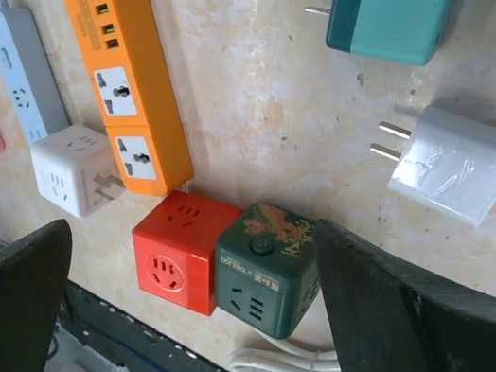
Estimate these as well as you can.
If you cut the picture in two and binned the half with the adapter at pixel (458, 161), which half, right or left, did you bin? -> right
Which answer, left or right, is the mistaken side of the gripper where the adapter sits in the camera view? -> left
